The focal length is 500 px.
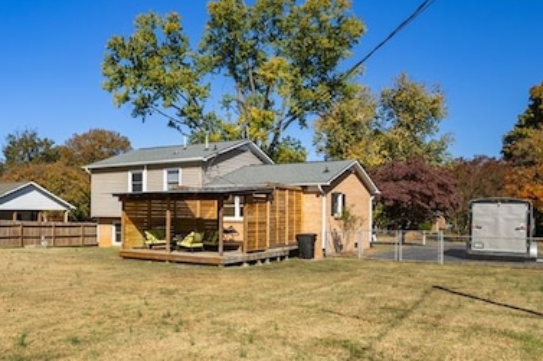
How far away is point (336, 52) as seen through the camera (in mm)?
38848

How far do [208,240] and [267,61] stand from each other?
22782 millimetres

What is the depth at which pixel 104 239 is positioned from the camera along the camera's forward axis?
27.6 meters

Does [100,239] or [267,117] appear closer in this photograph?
[100,239]

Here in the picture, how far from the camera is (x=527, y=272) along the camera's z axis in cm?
1608

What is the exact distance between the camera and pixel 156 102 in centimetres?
3785

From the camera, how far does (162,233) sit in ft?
65.5

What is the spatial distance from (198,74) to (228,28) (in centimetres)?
466

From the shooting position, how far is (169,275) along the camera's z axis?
1360 centimetres

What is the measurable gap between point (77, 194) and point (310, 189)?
105ft

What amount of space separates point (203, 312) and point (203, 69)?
32.0m

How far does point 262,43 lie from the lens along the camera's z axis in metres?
39.9

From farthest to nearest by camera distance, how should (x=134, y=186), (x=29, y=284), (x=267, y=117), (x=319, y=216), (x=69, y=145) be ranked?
(x=69, y=145) → (x=267, y=117) → (x=134, y=186) → (x=319, y=216) → (x=29, y=284)

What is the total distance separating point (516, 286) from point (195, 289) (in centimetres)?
792

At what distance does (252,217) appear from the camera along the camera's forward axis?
17.7 m

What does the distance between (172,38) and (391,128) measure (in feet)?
60.4

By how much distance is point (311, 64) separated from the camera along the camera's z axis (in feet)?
130

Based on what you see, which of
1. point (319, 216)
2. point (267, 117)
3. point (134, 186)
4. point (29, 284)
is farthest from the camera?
point (267, 117)

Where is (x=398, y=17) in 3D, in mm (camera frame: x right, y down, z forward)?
(2907, -3809, 12278)

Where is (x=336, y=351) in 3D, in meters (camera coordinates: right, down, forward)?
(0.82, 2.23, 6.57)

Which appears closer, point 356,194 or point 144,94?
point 356,194

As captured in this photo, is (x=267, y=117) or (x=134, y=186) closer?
(x=134, y=186)

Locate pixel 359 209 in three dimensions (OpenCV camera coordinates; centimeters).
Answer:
(408, 138, 2434)
